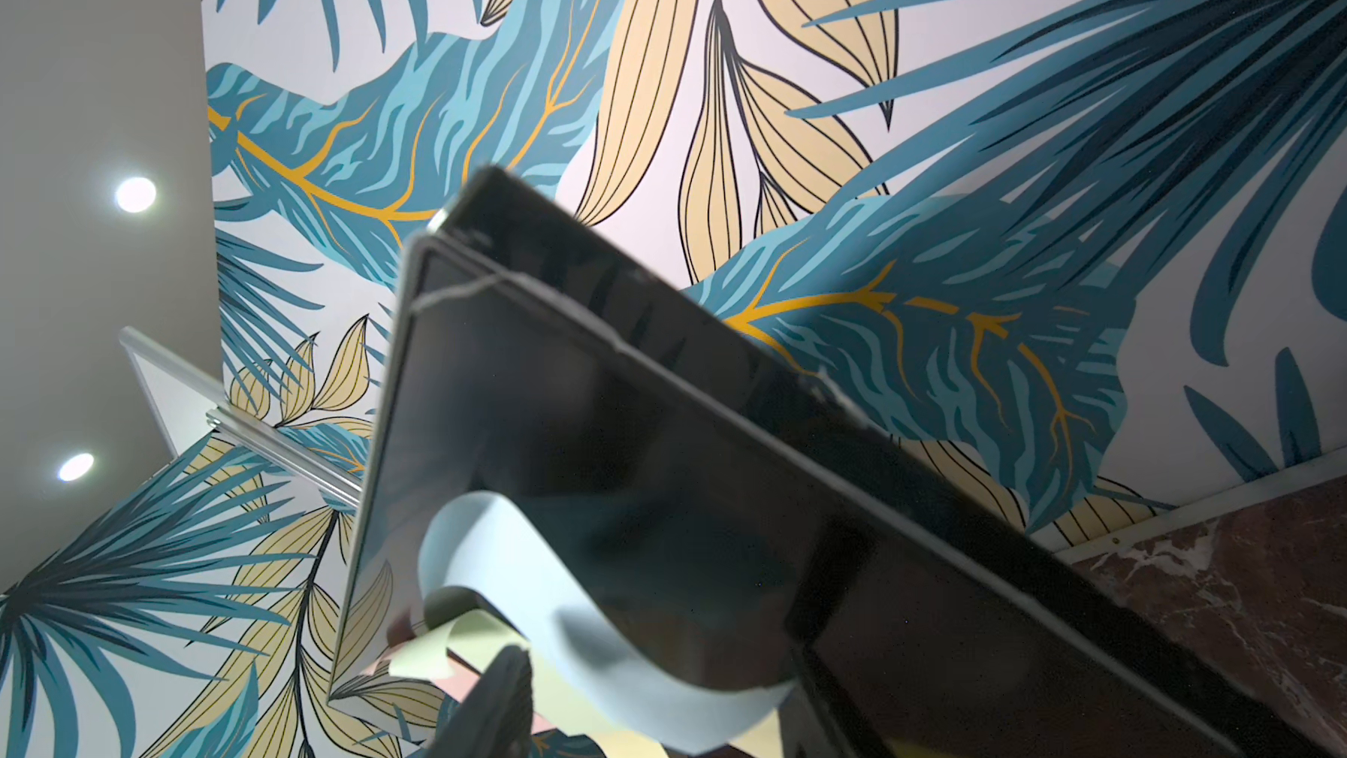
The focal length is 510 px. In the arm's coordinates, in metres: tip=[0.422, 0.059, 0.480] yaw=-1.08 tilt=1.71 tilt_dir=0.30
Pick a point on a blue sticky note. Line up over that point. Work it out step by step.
Blue sticky note: at (505, 554)
Spot straight below the gripper: (655, 669)
Offset right in the picture: about -0.002 m
Offset up in the picture: about 0.008 m
Picture right, in the arm's axes = (cos(yaw), sin(yaw)) = (cos(-1.08), sin(-1.08)) = (0.471, -0.882)
Picture up, in the arm's axes = (-sin(yaw), cos(yaw)) = (0.882, 0.471)
Move = offset right * picture right + offset up * picture up = -0.002 * (0.471, -0.882) + 0.008 * (0.882, 0.471) = (0.006, 0.006) m
Goal = tip + move = (0.422, 0.059) + (0.006, 0.006) = (0.428, 0.065) m
Distance to move = sqrt(0.006^2 + 0.006^2) = 0.008 m
Lined up before moving (within 0.02 m)? 0.008 < 0.02, so yes
